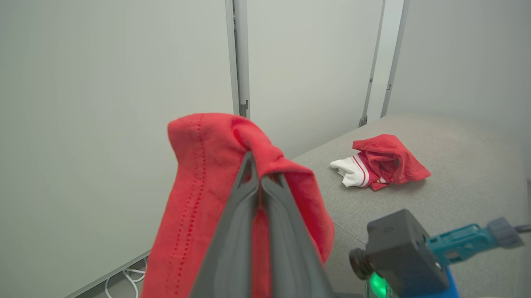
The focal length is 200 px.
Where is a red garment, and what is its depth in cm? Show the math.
Pixel: (391, 162)
Edges: (385, 134), (397, 183)
Size in pixels = √((397 - 385)² + (183 - 134)²) = 50 px
Actual size ≈ 12.3 cm
Depth = focal length × actual size / size in pixels = 200 × 12.3 / 50 = 49.2 cm
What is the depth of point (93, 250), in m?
0.543
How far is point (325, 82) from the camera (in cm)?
103.3
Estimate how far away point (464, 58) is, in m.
0.949
